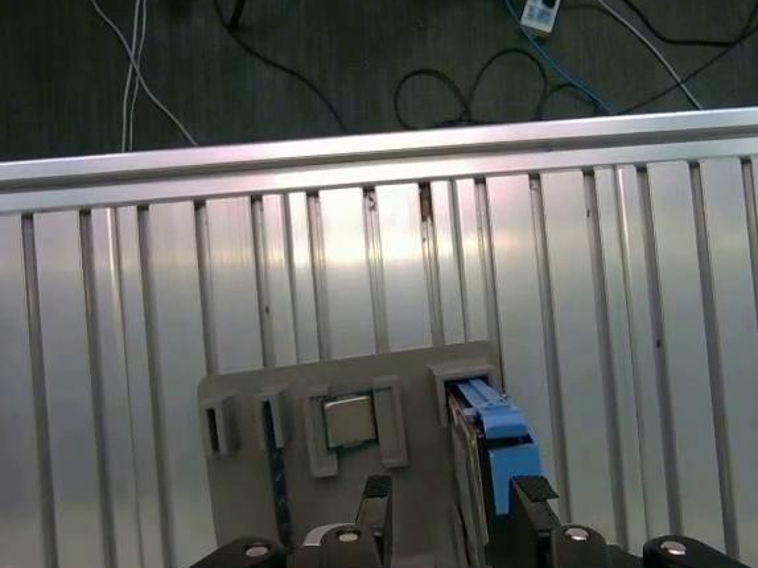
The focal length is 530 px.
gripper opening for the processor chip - 3.2 centimeters
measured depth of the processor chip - 35.1 centimeters
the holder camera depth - 35.8 centimeters
